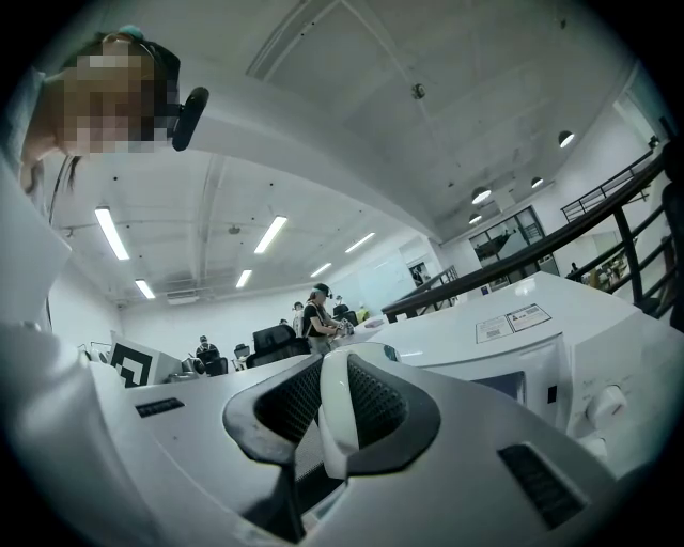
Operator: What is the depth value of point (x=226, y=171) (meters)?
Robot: 1.946m.
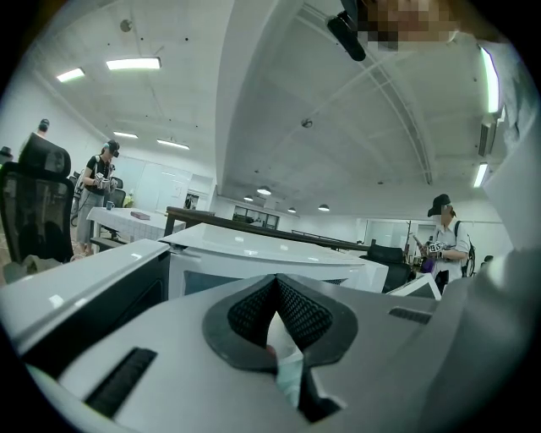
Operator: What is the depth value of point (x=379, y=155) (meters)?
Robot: 2.754m.
